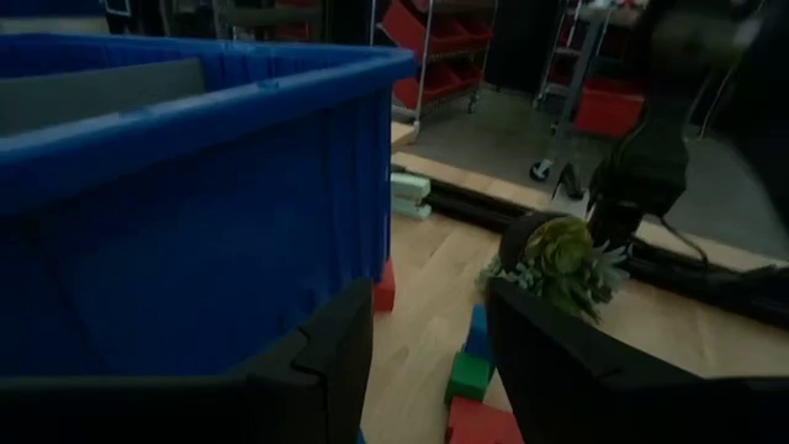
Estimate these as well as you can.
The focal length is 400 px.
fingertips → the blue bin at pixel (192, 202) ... 4.3 inches.
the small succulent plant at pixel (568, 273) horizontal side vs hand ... Right.
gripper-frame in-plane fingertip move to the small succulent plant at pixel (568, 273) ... Right by 6.4 inches and down by 5.0 inches.
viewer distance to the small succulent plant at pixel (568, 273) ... 15.7 inches.
